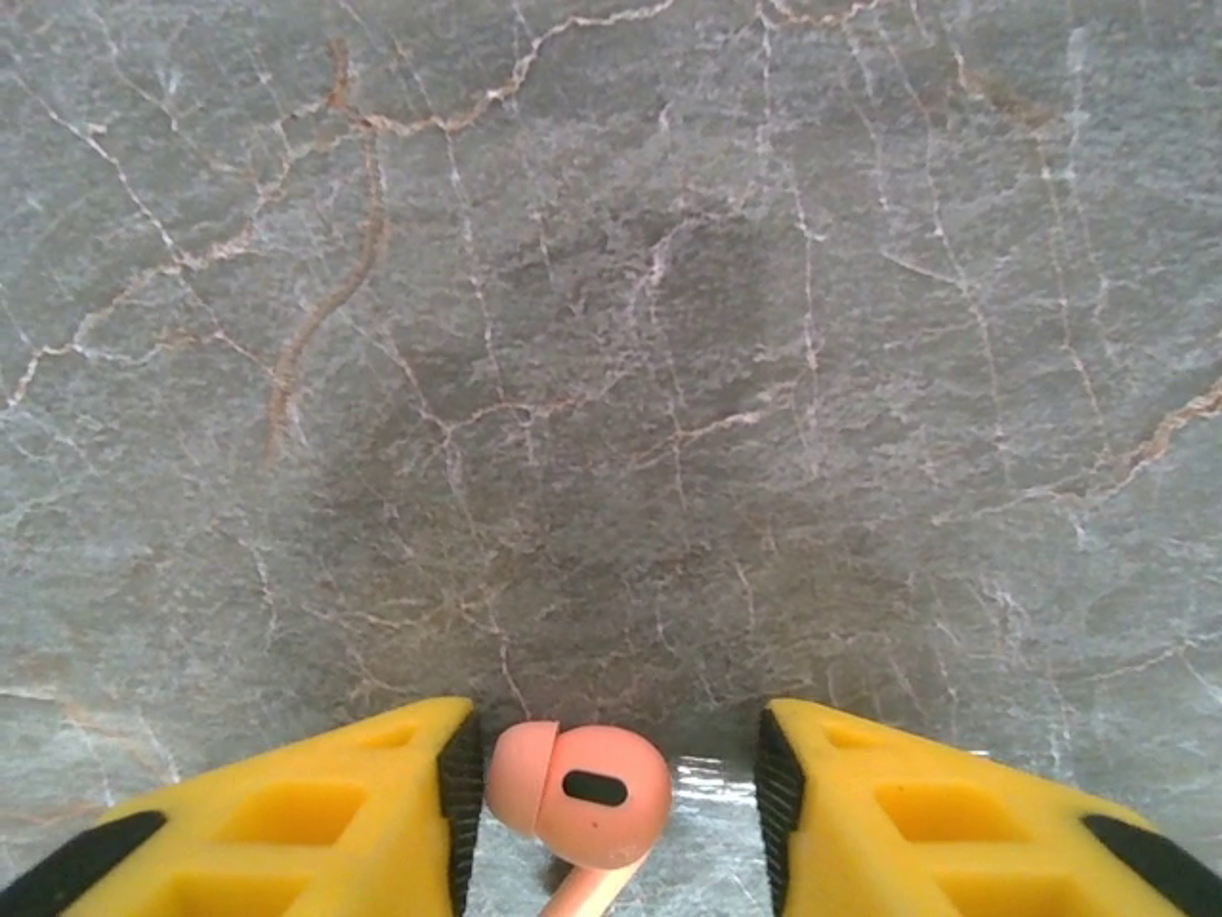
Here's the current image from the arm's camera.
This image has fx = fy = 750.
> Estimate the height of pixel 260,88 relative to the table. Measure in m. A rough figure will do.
0.00
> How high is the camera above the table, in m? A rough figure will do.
0.09
